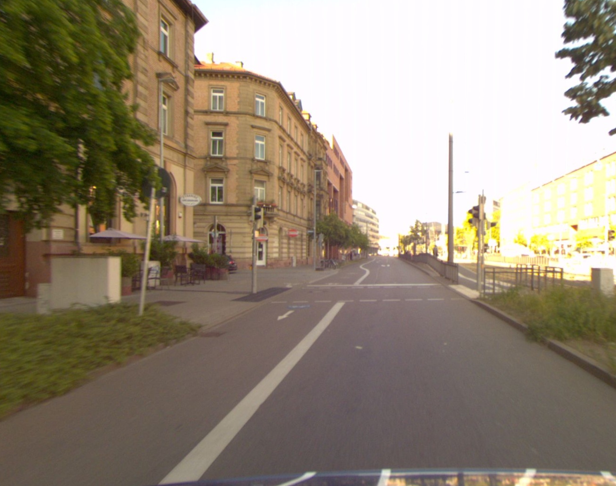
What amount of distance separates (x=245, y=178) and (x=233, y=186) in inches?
45.9

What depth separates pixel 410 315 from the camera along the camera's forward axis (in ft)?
34.8

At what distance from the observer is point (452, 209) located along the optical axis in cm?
2158

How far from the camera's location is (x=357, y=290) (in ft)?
58.4

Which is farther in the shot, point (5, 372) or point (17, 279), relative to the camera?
point (17, 279)

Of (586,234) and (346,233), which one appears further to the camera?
(586,234)

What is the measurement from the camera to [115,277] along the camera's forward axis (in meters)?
9.52

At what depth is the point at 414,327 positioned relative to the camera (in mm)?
8942

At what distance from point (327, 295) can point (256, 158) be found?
22.9m

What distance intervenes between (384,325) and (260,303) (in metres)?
6.01

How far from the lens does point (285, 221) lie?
135 feet

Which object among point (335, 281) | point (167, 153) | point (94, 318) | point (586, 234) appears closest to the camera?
point (94, 318)

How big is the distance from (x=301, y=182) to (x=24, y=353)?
42829mm

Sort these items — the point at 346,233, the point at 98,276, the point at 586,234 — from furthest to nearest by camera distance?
the point at 586,234
the point at 346,233
the point at 98,276

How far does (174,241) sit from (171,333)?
11.5m

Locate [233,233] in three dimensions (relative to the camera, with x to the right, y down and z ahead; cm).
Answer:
(-525, -69, 3454)

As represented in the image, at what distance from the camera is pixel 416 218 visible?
173 ft

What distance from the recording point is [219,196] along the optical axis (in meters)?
37.0

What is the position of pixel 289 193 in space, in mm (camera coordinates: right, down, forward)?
(-1278, -4814, 43431)

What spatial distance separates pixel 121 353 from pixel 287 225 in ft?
115

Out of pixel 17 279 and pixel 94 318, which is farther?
pixel 17 279

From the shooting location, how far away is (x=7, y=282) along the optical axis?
45.1 ft

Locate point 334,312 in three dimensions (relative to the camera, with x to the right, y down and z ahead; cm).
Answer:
(85, 191, 1177)
